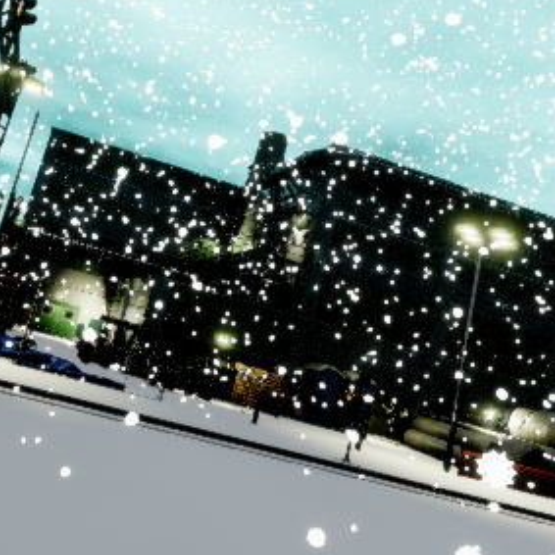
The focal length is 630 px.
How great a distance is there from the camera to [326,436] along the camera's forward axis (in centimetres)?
2932

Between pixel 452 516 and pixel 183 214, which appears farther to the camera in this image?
pixel 183 214

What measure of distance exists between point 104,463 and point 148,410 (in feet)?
23.3

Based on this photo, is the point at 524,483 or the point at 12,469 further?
the point at 524,483

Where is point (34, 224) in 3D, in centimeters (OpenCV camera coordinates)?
(-1821, -398, 4438)

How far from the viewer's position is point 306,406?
3336cm

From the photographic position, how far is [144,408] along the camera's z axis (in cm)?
1947

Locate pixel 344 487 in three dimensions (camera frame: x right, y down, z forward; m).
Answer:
(1.57, 5.40, 17.93)

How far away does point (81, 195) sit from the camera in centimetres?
4594

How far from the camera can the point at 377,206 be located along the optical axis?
37064 millimetres

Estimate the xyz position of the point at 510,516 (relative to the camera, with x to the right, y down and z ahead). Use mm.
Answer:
(6930, 7174, 21942)

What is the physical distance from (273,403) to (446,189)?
1527cm

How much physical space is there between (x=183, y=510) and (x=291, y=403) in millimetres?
23915

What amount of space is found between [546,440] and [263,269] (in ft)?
57.7

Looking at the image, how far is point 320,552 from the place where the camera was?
431 inches

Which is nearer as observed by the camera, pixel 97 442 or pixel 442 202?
pixel 97 442

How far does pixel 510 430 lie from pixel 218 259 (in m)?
18.9

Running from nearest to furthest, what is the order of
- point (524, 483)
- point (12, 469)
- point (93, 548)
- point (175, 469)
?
1. point (93, 548)
2. point (12, 469)
3. point (175, 469)
4. point (524, 483)

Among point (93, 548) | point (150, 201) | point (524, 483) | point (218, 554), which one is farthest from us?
point (150, 201)

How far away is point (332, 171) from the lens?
117 ft

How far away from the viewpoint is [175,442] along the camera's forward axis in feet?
55.7

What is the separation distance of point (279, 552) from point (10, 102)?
1424 centimetres

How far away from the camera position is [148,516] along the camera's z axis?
9.79 metres
